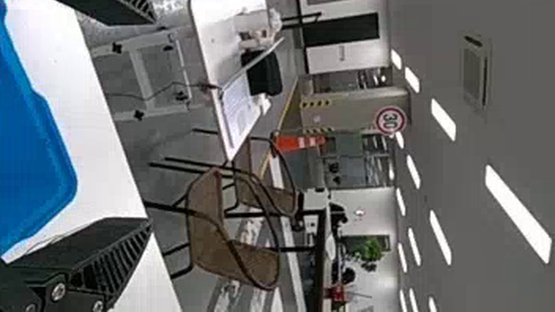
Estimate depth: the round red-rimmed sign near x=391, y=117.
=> I'd estimate 5.022m.
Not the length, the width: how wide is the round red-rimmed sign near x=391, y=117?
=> Best guess: 0.461m.
